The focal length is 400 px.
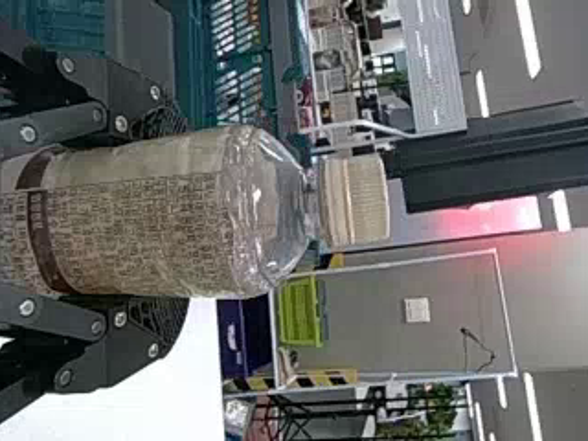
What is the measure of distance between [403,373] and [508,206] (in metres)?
1.04

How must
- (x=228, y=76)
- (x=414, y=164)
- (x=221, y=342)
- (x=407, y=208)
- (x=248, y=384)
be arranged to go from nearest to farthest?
1. (x=228, y=76)
2. (x=414, y=164)
3. (x=407, y=208)
4. (x=221, y=342)
5. (x=248, y=384)

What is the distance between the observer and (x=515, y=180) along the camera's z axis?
1.42 metres

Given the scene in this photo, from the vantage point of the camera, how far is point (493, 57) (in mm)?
5179

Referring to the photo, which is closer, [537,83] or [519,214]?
[519,214]

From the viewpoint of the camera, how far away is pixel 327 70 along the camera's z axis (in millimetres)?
1442

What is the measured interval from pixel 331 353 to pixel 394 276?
0.55 meters

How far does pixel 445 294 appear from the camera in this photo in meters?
2.04

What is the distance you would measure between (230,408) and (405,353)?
997mm

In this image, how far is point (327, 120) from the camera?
1.44 m

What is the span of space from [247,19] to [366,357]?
6.270 ft

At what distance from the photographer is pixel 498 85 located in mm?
5017

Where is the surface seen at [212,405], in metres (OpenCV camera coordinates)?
(-0.141, 0.323, 0.714)

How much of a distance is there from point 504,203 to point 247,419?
185.1 cm

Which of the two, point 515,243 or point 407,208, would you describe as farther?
point 515,243

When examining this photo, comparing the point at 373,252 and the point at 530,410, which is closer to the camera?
the point at 373,252

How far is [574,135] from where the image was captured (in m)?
1.28

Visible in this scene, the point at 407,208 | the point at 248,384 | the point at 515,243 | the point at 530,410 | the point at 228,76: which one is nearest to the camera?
the point at 228,76

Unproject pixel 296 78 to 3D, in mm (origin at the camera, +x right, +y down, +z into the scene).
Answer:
(5, -199, 557)

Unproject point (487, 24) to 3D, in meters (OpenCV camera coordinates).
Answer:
(2.707, -2.738, 5.286)

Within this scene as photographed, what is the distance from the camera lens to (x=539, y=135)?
4.315ft

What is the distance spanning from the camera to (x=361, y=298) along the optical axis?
85.39 inches

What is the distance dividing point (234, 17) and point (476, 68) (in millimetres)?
6405
